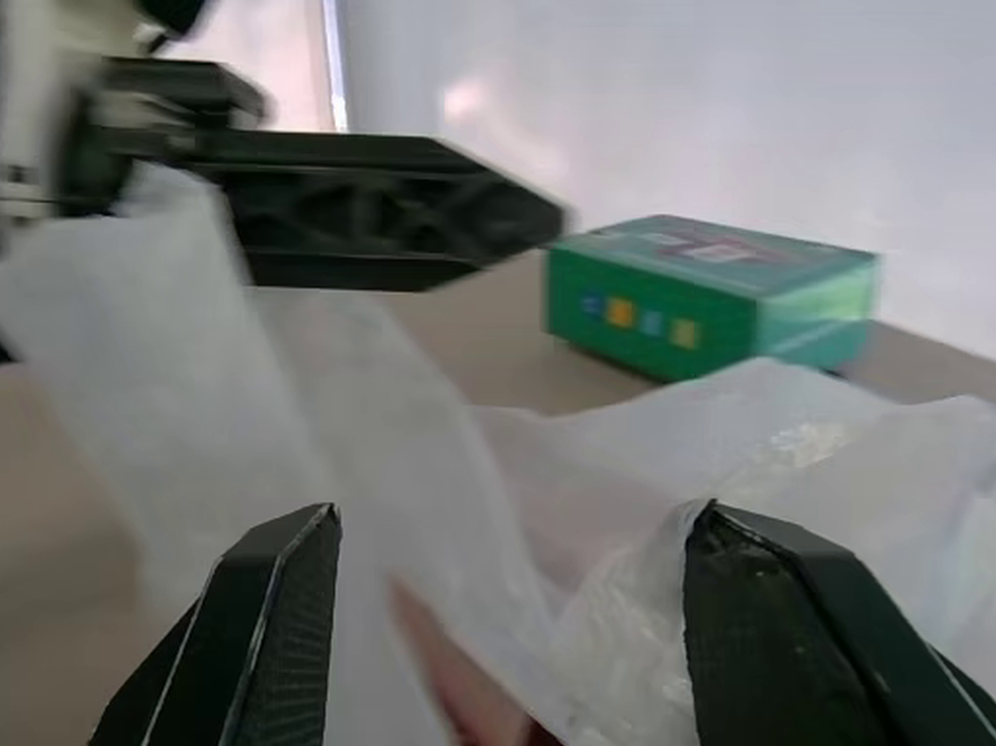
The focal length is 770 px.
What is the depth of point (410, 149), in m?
0.15
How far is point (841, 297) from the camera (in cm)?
47.3
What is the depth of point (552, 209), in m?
0.15
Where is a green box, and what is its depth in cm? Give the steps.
Location: (706, 293)
Edges: (546, 298), (874, 298)
Apparent size = 874 - 546 = 328 px
Actual size ≈ 21.0 cm
Depth = focal length * actual size / apparent size = 770 * 21.0 / 328 = 49.3 cm
